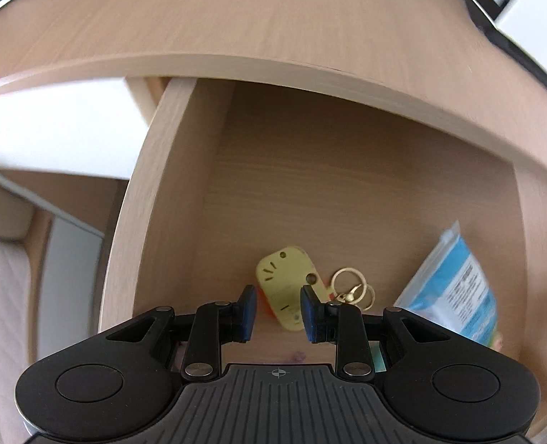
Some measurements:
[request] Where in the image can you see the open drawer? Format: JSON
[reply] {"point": [147, 190]}
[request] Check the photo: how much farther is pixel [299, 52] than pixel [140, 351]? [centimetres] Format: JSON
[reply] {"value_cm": 4.1}
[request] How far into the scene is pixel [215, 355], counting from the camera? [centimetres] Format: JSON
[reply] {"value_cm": 6.7}
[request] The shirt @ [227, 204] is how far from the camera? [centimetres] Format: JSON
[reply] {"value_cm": null}
